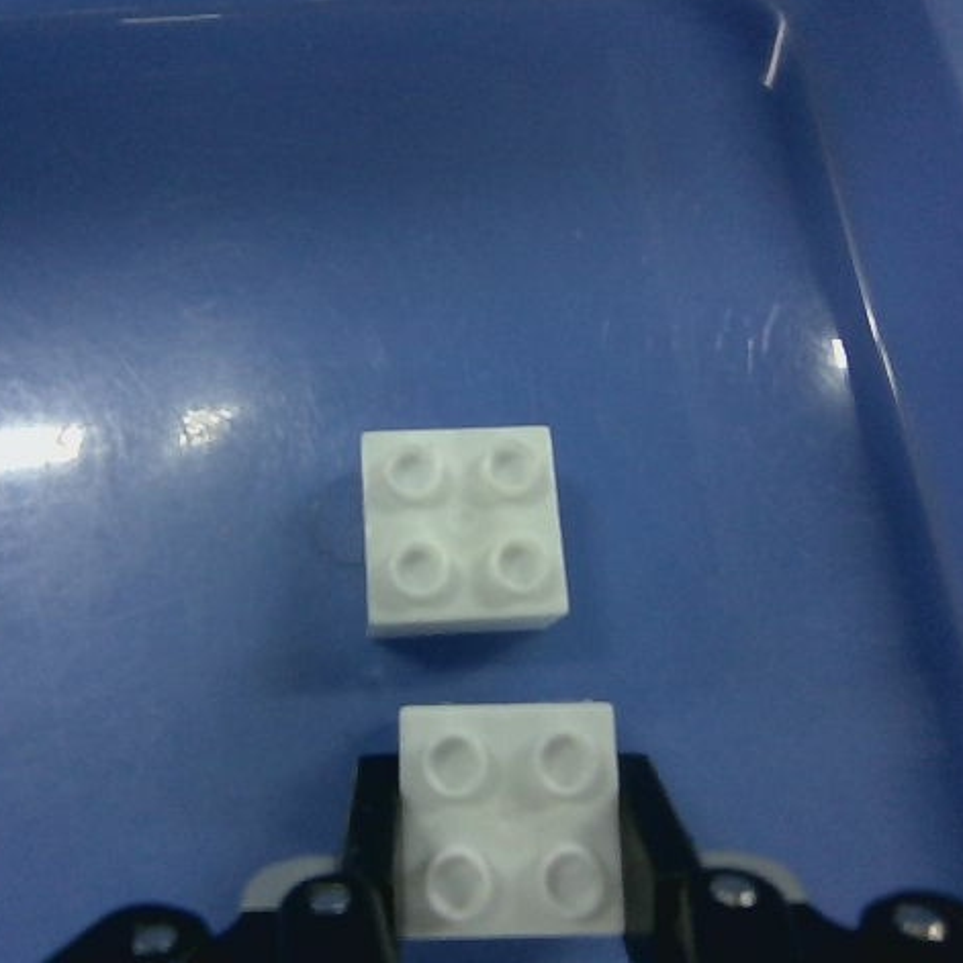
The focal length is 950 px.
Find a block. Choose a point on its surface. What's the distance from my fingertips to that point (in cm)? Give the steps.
Where the fingertips would meet: at (505, 821), depth ~ 16.0 cm
Block: at (459, 501), depth ~ 15.4 cm
Ahead = object depth - fingertip depth = 15.4 - 16.0 = -0.6 cm
Right of the fingertips ~ -0.8 cm
Down from the fingertips ~ -5.4 cm
Total distance = sqrt(ahead**2 + right**2 + down**2) = sqrt((-0.6)**2 + (-0.8)**2 + (-5.4)**2) = 5.5 cm
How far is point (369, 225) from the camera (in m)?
0.19
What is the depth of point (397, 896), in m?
0.13
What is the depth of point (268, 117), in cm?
19.7
